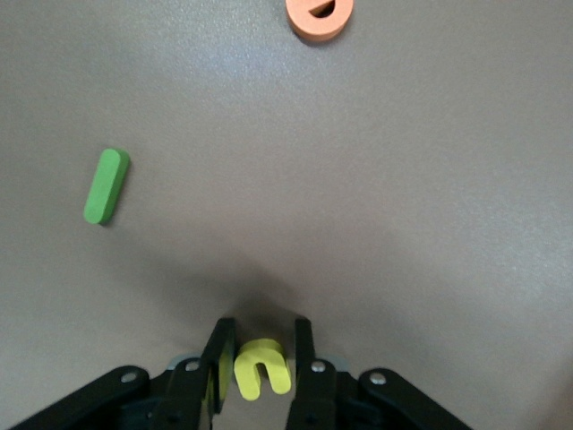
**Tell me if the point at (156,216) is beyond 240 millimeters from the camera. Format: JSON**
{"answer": false}

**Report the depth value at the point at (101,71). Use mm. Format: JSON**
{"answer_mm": 141}

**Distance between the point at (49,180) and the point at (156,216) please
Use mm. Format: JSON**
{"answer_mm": 48}

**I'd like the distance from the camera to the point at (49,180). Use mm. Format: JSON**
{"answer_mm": 147}

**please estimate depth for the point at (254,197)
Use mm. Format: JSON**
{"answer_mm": 148}

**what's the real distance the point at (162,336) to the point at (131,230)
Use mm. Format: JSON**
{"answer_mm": 50}

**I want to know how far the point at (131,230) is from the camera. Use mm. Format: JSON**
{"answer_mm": 150}

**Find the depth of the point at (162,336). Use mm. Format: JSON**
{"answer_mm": 157}

